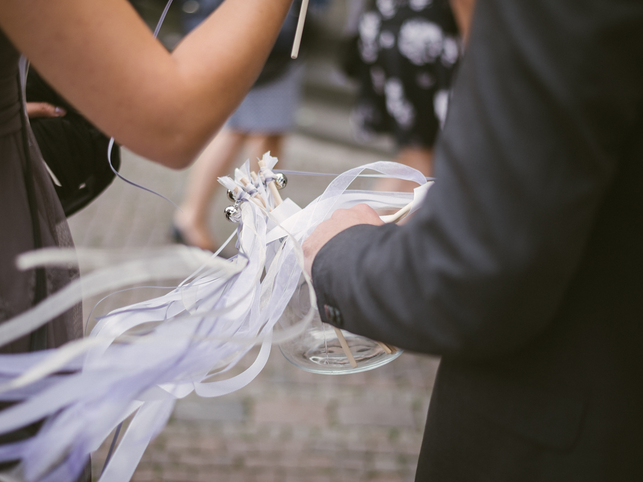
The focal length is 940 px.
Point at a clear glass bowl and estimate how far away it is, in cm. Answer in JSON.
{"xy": [328, 343], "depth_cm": 108.4}
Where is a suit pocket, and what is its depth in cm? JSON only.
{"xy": [517, 405], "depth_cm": 91.2}
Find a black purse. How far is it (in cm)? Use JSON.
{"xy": [71, 148], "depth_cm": 118.1}
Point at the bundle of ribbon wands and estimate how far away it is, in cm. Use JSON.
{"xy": [270, 202], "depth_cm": 109.3}
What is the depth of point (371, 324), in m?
0.882
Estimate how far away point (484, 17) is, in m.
0.793
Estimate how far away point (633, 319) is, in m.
0.887
